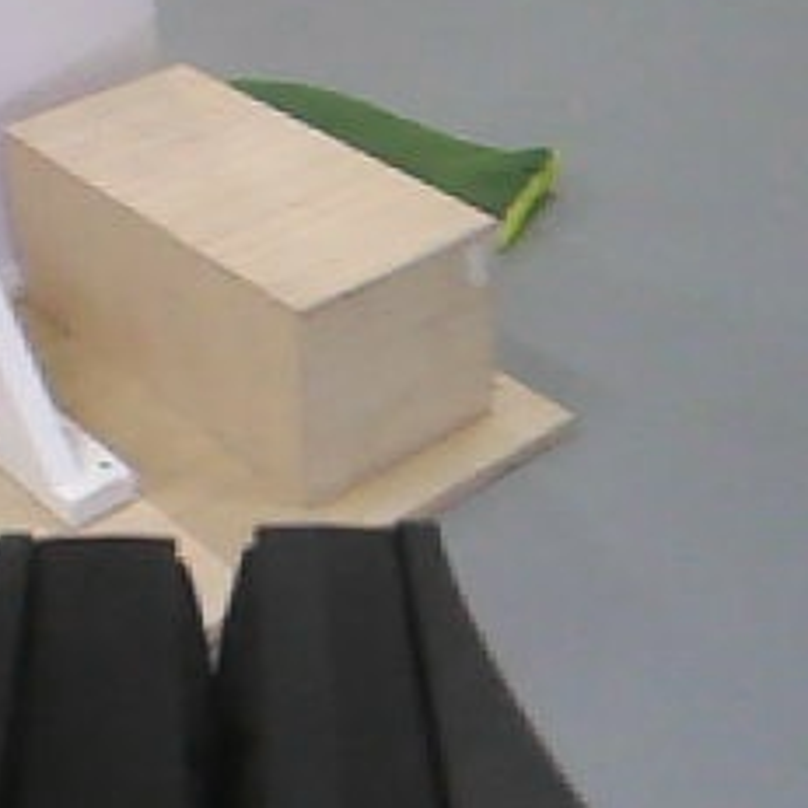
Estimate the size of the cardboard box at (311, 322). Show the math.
True size ~ 53.3 cm
Edges: (8, 171), (483, 408)
Size in the image = sqrt((483 - 8)**2 + (408 - 171)**2) = 531 px
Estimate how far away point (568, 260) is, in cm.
190.4
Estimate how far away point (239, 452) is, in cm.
154.9
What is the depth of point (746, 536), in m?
1.487
